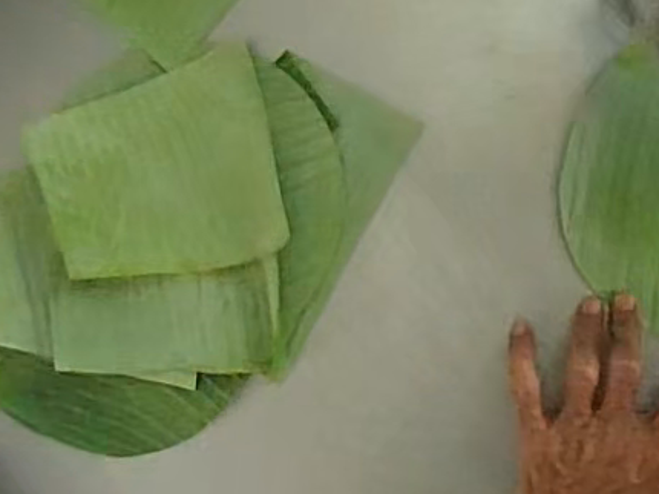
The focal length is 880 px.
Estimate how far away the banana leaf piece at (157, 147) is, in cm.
52.9
